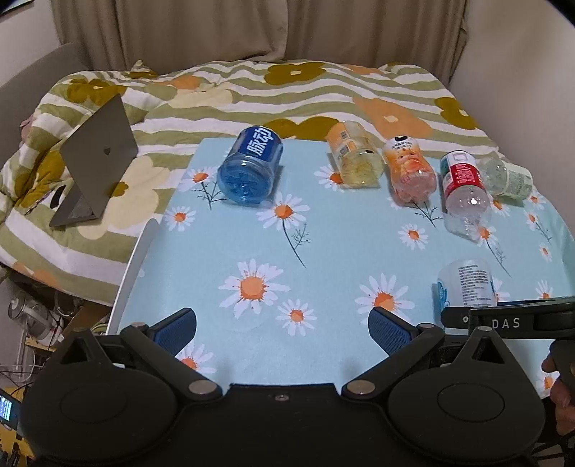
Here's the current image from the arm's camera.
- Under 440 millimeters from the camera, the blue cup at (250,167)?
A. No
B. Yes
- B
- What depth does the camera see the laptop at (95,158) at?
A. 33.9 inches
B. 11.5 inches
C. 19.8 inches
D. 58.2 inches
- C
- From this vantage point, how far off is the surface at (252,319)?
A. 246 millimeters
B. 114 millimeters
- A
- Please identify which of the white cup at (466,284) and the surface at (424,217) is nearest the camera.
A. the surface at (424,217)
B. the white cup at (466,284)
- B
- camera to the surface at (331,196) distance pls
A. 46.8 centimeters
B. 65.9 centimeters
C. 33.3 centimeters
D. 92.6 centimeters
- C
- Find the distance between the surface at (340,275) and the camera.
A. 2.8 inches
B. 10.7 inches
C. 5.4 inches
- B
